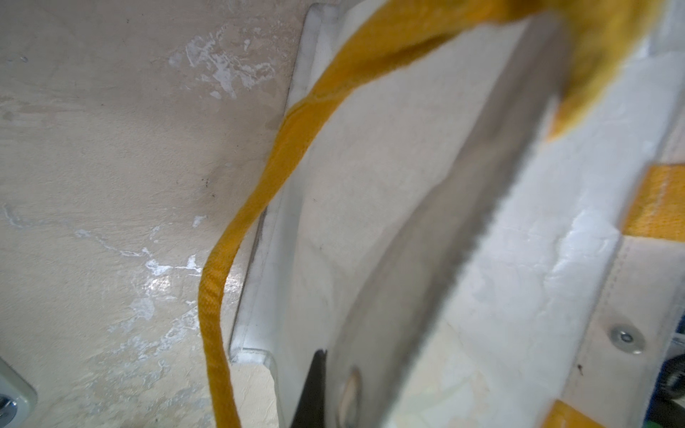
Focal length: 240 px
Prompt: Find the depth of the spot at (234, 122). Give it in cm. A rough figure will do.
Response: 20

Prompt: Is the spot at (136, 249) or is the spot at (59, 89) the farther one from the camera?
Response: spot at (136, 249)

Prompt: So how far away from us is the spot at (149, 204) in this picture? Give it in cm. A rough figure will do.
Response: 19

